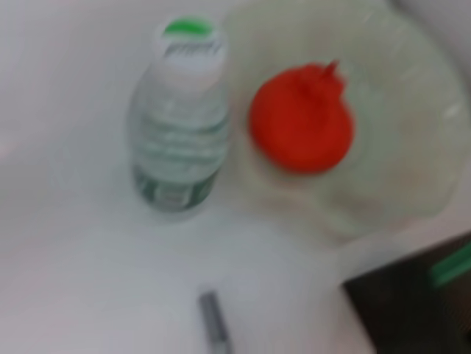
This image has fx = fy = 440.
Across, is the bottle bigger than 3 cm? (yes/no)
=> Yes.
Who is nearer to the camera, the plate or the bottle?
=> The bottle.
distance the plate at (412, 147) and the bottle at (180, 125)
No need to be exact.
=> ~24 cm.
